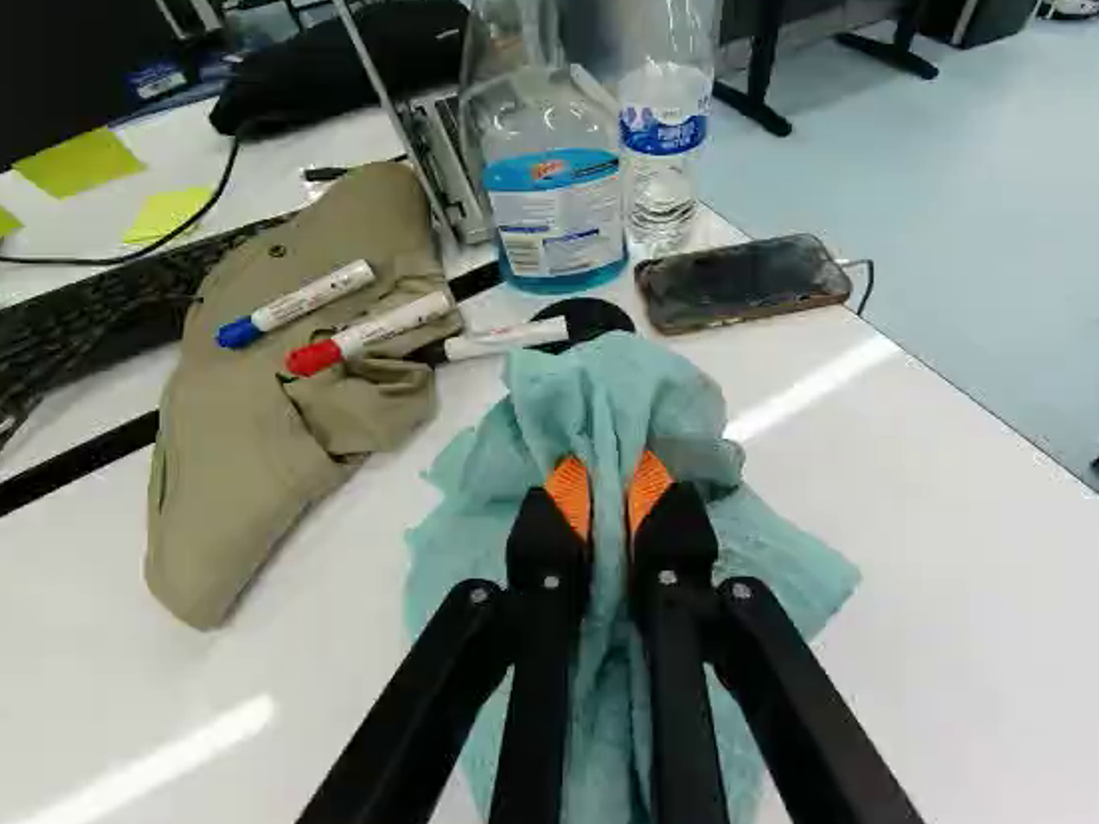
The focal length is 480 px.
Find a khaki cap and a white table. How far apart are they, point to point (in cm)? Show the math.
Khaki cap: pixel (248, 471), depth ≈ 29.2 cm
White table: pixel (986, 691), depth ≈ 22.2 cm
Difference in the image plane ≈ 41.2 cm
Depth difference = 29.2 − 22.2 = 7.0 cm
Total distance = √(difference in the image plane² + depth difference²) = √(41.2² + 7.0²) = 41.8 cm
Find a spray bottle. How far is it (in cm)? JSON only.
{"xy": [553, 192], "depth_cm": 32.5}
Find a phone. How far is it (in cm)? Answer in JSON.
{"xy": [742, 284], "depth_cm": 37.9}
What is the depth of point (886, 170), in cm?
183.8
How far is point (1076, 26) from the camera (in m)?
2.548
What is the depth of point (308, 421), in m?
0.313
